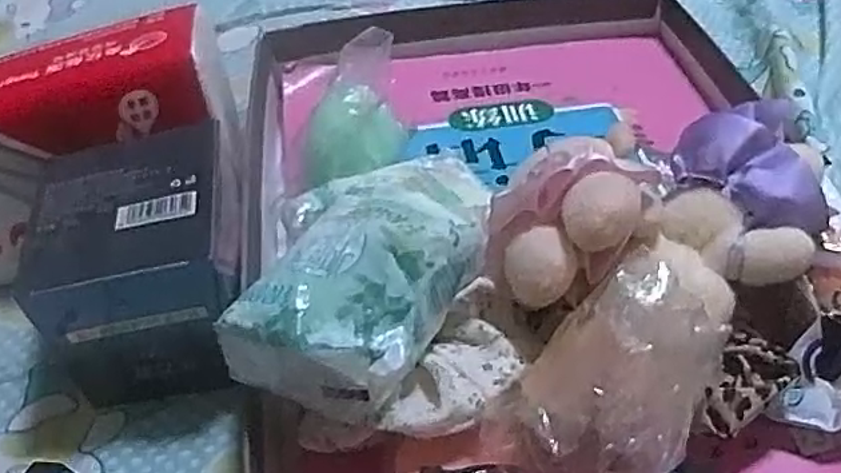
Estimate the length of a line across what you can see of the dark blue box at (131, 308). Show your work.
Physical size ≈ 9.7 cm
Edges: (107, 146), (145, 399)
Size in the image = sqrt((145 - 107)^2 + (399 - 146)^2) = 256 px
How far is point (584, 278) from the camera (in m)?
0.241
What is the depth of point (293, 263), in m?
0.233
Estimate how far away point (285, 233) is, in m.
0.343
